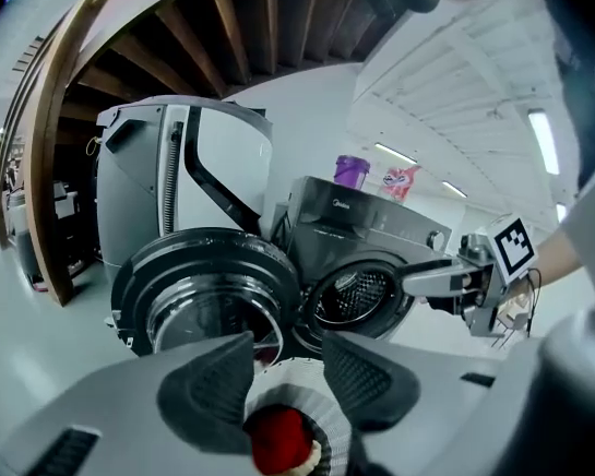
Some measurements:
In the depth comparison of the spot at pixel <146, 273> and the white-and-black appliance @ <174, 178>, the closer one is the spot at pixel <146, 273>.
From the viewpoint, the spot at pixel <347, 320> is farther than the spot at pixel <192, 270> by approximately 44.7 centimetres.
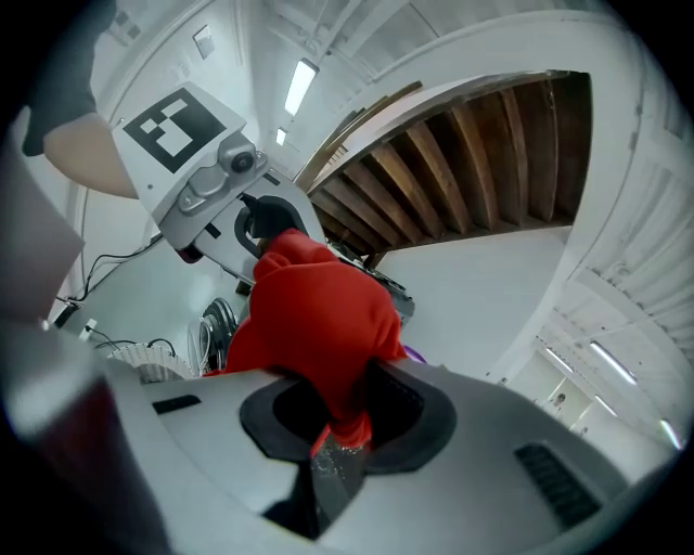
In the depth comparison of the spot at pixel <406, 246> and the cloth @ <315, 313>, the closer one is the cloth @ <315, 313>.
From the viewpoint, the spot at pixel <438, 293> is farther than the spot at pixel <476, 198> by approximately 44.2 centimetres.
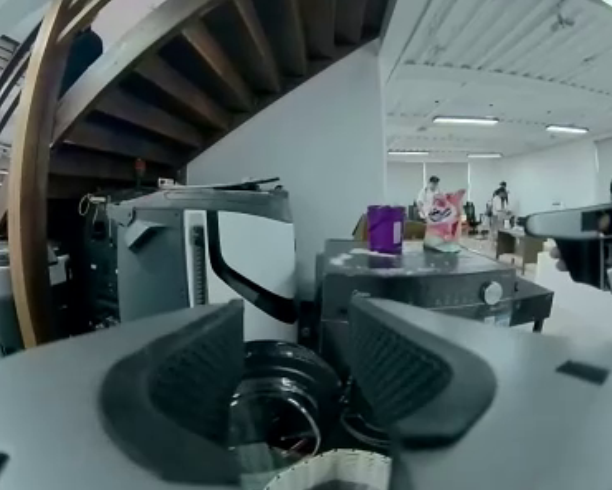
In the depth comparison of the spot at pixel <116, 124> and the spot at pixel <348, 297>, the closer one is the spot at pixel <348, 297>.
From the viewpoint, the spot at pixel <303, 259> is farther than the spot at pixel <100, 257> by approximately 74.8 centimetres.
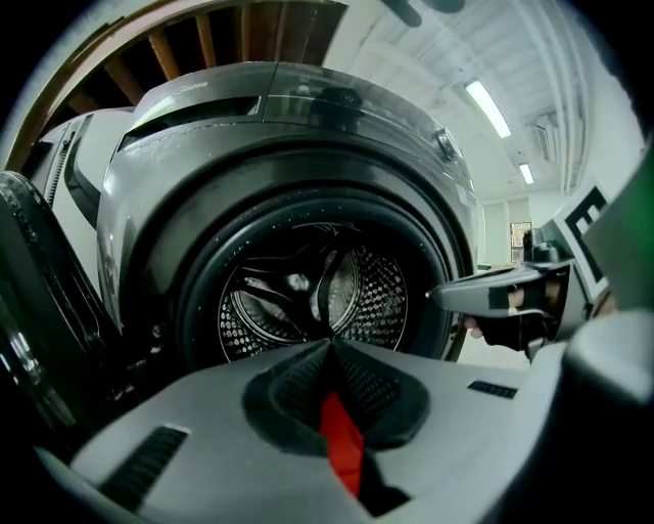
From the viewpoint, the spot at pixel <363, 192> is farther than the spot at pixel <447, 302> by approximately 2.6 centimetres.
